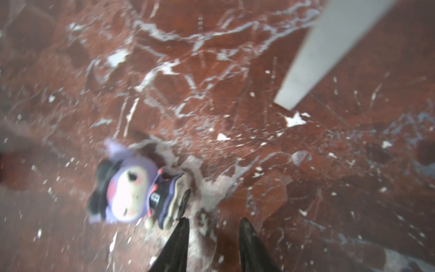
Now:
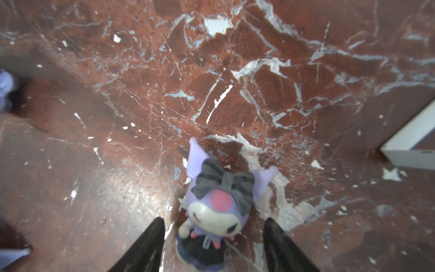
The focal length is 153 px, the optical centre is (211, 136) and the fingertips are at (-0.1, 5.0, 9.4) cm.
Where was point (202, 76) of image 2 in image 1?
[114, 100]
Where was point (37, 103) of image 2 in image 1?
[7, 169]
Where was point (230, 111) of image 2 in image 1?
[141, 120]
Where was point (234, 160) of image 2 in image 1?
[152, 160]
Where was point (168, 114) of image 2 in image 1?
[96, 140]
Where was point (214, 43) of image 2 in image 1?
[118, 71]
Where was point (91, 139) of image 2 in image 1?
[45, 182]
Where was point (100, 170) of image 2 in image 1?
[55, 206]
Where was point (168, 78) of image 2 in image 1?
[91, 112]
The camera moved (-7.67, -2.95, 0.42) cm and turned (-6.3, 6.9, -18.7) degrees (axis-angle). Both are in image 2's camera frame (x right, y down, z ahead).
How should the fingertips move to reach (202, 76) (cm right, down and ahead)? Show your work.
Match in image 1: (114, 100)
Lens distortion: small
Corrected for the turn = (114, 100) rotated by (6.3, -6.9, 18.7) degrees = (103, 41)
Parallax in x = 103 − 202 = -99 px
Pixels from centre = 103 − 211 = -108 px
Depth = (focal length × move right − pixels from centre × move ahead) ÷ parallax = (153 × (-7.67) − (-108) × 0.42) ÷ (-99) = (-1173.51 − (-45.36)) ÷ (-99) = -1128.15 ÷ (-99) = 11.4 cm
Right of the camera ≈ -0.7 cm
Down from the camera ≈ -4.2 cm
Offset = (right, down, depth) − fingertips = (-0.7, -4.2, 11.4) − (-0.1, 5.0, 9.4) = (-0.6, -9.2, 2.0) cm
Would the fingertips close on that exact spot? no
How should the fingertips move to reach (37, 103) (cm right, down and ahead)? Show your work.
Match in image 1: (7, 169)
Lens distortion: small
Corrected for the turn = (7, 169) rotated by (6.3, -6.9, 18.7) degrees = (-53, 73)
Parallax in x = -53 − 37 = -90 px
Pixels from centre = -53 − 211 = -264 px
Depth = (focal length × move right − pixels from centre × move ahead) ÷ parallax = (153 × (-7.67) − (-264) × 0.42) ÷ (-90) = (-1173.51 − (-110.88)) ÷ (-90) = -1062.63 ÷ (-90) = 11.8 cm
Right of the camera ≈ -13.5 cm
Down from the camera ≈ -2.4 cm
Offset = (right, down, depth) − fingertips = (-13.5, -2.4, 11.8) − (-0.1, 5.0, 9.4) = (-13.4, -7.4, 2.4) cm
Would the fingertips close on that exact spot? no
